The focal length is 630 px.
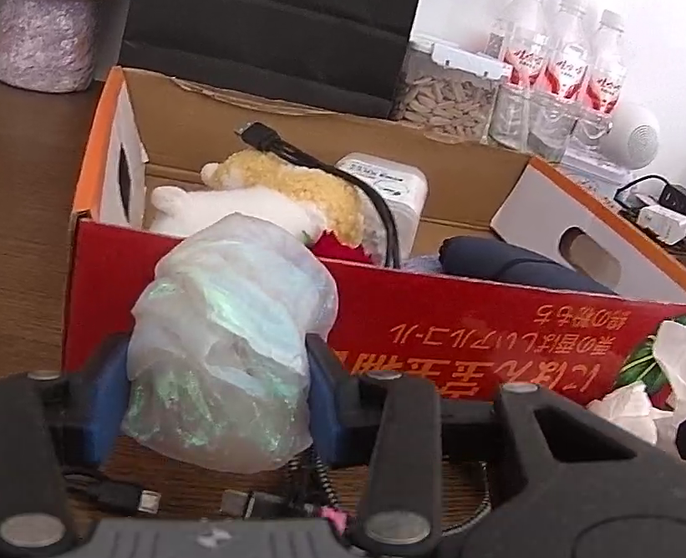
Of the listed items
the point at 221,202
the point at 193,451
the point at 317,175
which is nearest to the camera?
the point at 193,451

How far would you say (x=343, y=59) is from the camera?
1.783 ft

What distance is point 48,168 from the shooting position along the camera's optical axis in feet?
1.219

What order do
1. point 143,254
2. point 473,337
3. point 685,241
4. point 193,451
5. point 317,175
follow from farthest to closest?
point 685,241 → point 317,175 → point 473,337 → point 143,254 → point 193,451

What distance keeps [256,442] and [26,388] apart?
0.054m

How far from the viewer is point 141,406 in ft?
0.417

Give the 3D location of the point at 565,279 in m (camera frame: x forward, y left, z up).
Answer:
(0.341, -0.127, -0.003)

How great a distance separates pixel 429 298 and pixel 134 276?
0.106m

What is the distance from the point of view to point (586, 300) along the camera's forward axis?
0.258 metres

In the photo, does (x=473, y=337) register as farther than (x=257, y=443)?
Yes

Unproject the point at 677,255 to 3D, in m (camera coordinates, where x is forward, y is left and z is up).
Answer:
(0.642, -0.386, 0.013)

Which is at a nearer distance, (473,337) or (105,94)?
(473,337)

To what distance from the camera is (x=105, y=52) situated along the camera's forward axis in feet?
1.847

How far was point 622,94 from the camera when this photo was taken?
2.434 ft

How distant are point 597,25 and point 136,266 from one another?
68.3 cm

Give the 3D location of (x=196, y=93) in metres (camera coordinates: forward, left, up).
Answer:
(0.388, 0.094, 0.121)

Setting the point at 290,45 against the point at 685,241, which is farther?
the point at 685,241

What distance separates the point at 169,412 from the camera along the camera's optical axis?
0.415ft

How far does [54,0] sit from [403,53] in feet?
1.060

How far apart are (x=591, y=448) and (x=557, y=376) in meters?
0.204

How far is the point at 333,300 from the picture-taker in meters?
0.162

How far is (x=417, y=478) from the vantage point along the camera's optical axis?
0.250 feet

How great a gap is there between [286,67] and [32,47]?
0.236 meters
